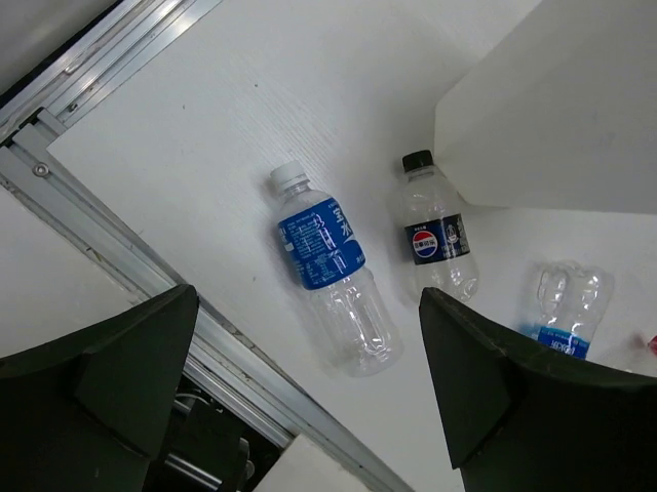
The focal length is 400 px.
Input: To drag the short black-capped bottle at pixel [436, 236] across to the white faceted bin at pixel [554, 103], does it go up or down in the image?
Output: up
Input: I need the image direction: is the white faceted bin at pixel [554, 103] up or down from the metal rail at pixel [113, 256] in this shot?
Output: up
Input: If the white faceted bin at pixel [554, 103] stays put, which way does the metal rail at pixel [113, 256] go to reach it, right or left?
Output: right
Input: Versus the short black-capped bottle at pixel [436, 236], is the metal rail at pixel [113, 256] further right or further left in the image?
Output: left
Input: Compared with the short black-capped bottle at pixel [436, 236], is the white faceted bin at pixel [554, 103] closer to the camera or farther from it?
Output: closer
